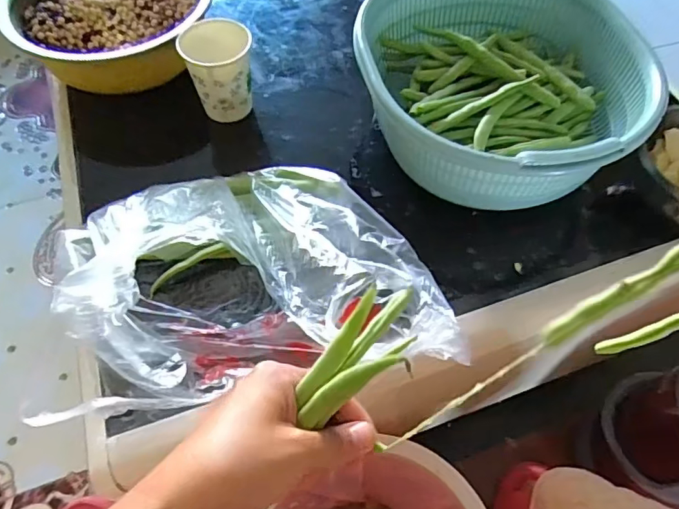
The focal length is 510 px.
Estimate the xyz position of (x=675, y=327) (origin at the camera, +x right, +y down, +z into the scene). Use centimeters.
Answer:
(17.7, 3.8, 26.5)

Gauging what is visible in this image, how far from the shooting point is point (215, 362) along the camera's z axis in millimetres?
419

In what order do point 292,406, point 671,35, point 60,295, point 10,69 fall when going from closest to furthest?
point 292,406
point 60,295
point 10,69
point 671,35

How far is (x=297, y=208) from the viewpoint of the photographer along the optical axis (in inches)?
17.59

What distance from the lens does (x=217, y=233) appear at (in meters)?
0.356

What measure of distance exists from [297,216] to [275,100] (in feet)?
0.687

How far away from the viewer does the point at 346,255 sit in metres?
0.400

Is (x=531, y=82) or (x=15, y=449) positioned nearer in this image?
(x=531, y=82)

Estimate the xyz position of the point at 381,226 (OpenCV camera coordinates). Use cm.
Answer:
(3.5, -2.3, 42.2)

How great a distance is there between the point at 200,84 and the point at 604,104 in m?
0.409

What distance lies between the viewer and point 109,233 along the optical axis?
436 millimetres

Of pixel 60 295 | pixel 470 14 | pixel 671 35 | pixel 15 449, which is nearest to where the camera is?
pixel 60 295

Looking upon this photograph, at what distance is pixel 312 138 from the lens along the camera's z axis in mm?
550

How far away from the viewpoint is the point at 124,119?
619mm

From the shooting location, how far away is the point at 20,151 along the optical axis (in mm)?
1025

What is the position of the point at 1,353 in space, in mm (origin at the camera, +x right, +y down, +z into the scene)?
(-532, 156, 812)

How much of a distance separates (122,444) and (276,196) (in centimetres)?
23.7

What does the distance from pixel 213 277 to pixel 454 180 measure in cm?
23.7

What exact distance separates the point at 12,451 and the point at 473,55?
2.655ft

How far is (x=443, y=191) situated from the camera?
468 millimetres

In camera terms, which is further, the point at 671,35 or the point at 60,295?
the point at 671,35

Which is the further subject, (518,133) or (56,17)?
(56,17)

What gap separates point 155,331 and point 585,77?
489 mm
